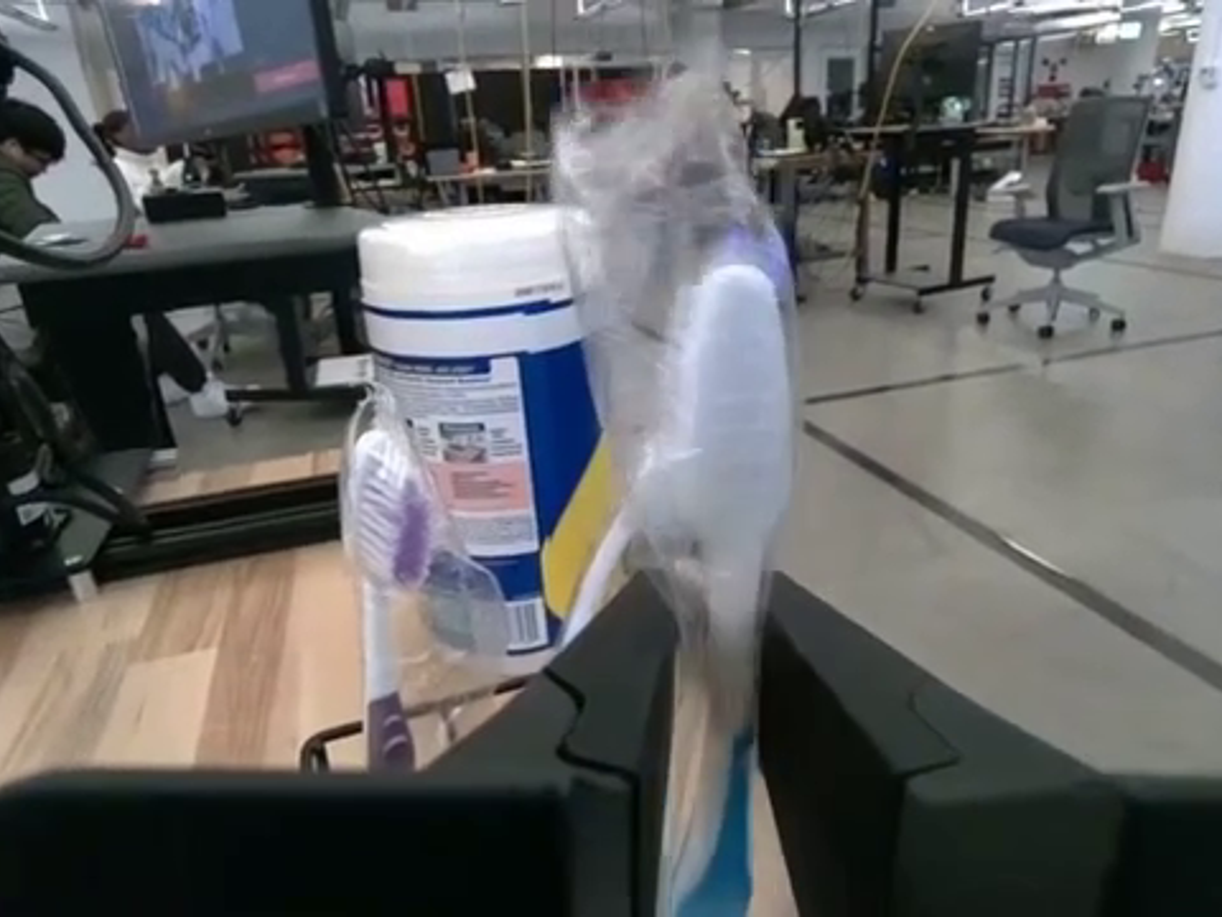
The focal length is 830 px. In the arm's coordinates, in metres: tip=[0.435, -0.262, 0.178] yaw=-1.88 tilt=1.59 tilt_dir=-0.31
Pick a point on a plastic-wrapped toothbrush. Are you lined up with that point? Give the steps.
Plastic-wrapped toothbrush: at (693, 383)
Where the gripper would land if lowered straight down: (711, 601)
Error right in the image ≈ -0.002 m
Error up in the image ≈ -0.010 m (measured in the arm's xy plane; from this camera angle, the point appears above the landing spot)
Image right, in the arm's axes = (cos(yaw), sin(yaw)) = (cos(-1.88), sin(-1.88)) = (-0.304, -0.953)
Image up, in the arm's axes = (-sin(yaw), cos(yaw)) = (0.953, -0.304)
Move = error right * image right + error up * image up = -0.002 * (-0.304, -0.953) + (-0.010) * (0.953, -0.304) = (-0.009, 0.005) m
Target = tip + move = (0.435, -0.262) + (-0.009, 0.005) = (0.426, -0.257) m
Length of the move = sqrt((-0.009)^2 + 0.005^2) = 0.010 m
Lined up (within 0.02 m)? 0.010 < 0.02, so yes
